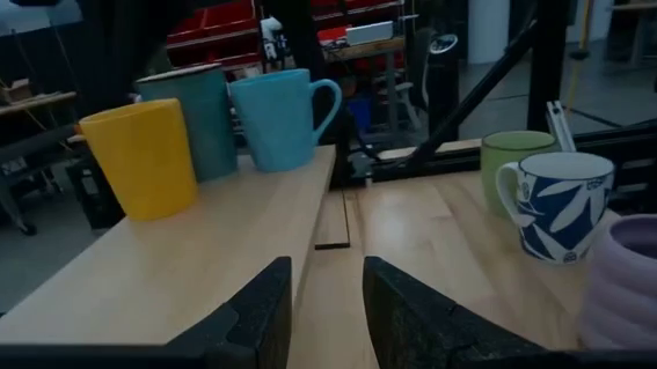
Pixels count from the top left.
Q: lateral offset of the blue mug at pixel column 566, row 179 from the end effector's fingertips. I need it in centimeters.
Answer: Probably 25.1 cm to the right.
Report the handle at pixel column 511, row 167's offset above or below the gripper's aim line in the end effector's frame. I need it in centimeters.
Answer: The up/down offset of the handle at pixel column 511, row 167 from the tool axis, in the gripper frame, is 4.5 cm down.
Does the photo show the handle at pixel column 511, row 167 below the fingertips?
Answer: No.
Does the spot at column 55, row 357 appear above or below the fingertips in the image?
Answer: In the image, the spot at column 55, row 357 is below the fingertips.
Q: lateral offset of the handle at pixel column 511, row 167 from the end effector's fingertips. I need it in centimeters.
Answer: Probably 23.8 cm to the right.
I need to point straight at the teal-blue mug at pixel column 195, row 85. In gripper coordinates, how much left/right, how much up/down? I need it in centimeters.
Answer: You'd move 11.5 cm to the left and 4.7 cm up.
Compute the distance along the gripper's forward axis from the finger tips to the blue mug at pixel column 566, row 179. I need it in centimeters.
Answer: Looks like 25.8 cm.
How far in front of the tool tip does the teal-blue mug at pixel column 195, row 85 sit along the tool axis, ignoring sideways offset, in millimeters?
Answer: Approximately 299 mm.
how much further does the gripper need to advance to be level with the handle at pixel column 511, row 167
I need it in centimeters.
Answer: Around 33.4 cm forward.
